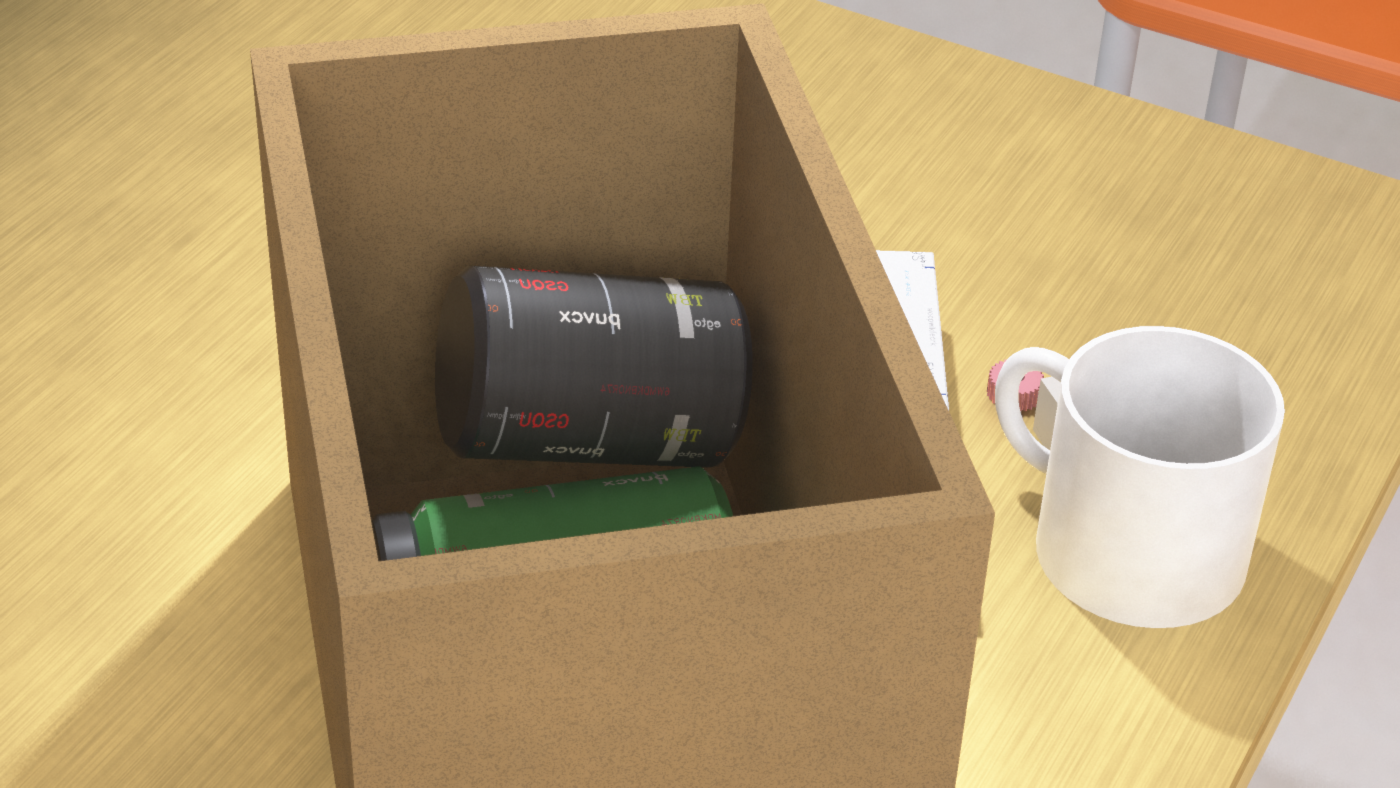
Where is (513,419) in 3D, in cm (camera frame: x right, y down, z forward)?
(-7.0, 1.0, 96.1)

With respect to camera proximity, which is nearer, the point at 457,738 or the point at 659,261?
the point at 457,738

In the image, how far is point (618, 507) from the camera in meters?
0.978

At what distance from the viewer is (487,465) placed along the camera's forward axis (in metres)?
1.112

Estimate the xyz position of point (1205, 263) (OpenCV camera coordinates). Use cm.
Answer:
(24.7, -6.4, 125.4)

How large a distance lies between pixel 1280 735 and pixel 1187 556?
0.950 metres

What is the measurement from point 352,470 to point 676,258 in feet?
0.986

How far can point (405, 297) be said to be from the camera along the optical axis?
1.044m

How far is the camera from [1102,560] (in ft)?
3.430

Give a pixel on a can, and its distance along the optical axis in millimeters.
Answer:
(591, 368), 964 millimeters

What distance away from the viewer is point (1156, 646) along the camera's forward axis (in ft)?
3.449

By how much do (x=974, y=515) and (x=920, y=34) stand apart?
66.8 centimetres

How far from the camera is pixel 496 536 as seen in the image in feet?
3.163

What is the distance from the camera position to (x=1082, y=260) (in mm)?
1253

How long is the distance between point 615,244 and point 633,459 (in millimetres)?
103

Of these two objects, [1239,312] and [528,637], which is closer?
[528,637]

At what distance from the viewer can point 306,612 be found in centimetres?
105.0

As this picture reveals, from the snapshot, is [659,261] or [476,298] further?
[659,261]
